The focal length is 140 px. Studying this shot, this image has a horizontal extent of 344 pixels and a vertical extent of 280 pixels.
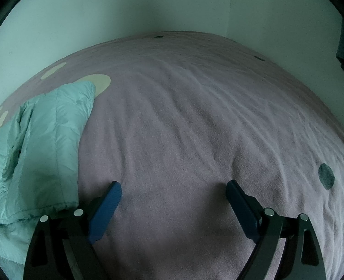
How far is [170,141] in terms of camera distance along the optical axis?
5.00 inches

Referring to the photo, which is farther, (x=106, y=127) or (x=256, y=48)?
(x=256, y=48)

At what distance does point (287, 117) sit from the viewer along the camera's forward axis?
16.0cm

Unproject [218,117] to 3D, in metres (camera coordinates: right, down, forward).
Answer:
(0.050, -0.026, 0.149)

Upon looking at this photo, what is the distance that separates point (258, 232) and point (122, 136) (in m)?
0.133

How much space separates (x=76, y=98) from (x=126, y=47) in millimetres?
316

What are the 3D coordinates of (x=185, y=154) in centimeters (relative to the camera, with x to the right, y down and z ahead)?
(1.1, 1.2, 11.8)

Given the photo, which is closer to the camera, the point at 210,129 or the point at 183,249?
the point at 183,249

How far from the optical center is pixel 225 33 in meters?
0.557

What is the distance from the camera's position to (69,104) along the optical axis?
0.395 ft

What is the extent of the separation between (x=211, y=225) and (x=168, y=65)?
255mm

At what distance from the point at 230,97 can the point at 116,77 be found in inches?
7.29

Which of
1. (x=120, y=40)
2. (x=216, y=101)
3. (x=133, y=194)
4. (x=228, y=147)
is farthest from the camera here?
(x=120, y=40)

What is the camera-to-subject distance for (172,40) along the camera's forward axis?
0.387m

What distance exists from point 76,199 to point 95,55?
42.2cm

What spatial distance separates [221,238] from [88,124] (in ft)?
0.554

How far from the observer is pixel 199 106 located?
16.0 centimetres

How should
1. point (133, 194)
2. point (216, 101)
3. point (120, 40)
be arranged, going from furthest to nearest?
point (120, 40), point (216, 101), point (133, 194)

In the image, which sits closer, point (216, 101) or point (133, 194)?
point (133, 194)

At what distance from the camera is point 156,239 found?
0.248 ft

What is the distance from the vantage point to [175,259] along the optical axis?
0.066 meters

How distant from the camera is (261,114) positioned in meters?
0.157

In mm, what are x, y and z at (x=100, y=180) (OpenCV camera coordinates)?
(-58, 32, 102)
